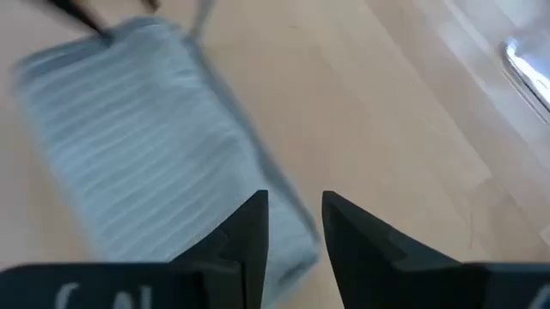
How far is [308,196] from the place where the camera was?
183 mm

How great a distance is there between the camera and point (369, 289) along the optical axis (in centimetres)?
6.7

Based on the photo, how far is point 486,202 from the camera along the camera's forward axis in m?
0.20

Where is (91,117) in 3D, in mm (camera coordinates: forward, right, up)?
(153, -101, 21)

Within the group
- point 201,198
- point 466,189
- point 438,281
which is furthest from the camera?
point 466,189

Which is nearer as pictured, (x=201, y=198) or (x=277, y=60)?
(x=201, y=198)

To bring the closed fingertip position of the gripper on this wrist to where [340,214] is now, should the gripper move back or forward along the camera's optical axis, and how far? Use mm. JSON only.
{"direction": "back", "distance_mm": 24}

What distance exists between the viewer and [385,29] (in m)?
0.25

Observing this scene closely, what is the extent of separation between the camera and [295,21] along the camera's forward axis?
234 millimetres

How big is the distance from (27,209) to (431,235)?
246 mm

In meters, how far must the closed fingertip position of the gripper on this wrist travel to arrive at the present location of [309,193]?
0.08

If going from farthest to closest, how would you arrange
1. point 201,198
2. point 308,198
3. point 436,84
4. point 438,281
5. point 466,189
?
point 436,84
point 466,189
point 308,198
point 201,198
point 438,281

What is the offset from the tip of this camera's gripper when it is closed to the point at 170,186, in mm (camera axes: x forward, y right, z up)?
(44, -68, 1)

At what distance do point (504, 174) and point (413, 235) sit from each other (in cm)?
9.7

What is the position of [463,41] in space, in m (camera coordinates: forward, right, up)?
(0.260, 0.175, 0.106)

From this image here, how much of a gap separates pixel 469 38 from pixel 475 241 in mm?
190

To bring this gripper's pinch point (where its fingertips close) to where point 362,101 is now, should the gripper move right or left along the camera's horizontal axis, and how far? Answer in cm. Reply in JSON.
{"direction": "right", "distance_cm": 5.6}

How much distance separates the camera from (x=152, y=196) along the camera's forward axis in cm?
15.0

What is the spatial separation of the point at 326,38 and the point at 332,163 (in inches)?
4.33

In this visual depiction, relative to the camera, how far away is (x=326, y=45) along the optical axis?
230 mm

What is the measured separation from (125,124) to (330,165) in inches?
5.09

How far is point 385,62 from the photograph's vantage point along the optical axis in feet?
0.77

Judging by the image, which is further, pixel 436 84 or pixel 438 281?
pixel 436 84

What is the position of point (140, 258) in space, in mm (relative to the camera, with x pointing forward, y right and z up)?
(139, -67, -52)

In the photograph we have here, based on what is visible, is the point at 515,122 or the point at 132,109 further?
the point at 515,122

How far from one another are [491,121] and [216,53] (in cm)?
23.0

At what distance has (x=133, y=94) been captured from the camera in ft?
0.53
